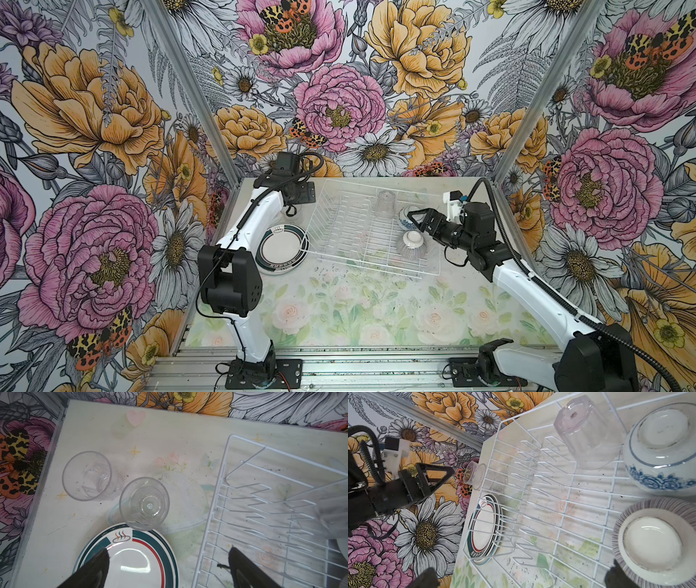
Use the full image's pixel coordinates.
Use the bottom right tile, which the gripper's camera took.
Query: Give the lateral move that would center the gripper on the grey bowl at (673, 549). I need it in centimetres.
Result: right by 13.9cm
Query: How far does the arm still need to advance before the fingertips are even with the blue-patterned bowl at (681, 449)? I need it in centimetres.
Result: 10.9cm
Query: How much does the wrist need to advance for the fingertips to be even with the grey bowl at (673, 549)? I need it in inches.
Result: 1.9in
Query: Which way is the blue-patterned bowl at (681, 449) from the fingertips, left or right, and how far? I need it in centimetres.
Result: right by 16.9cm
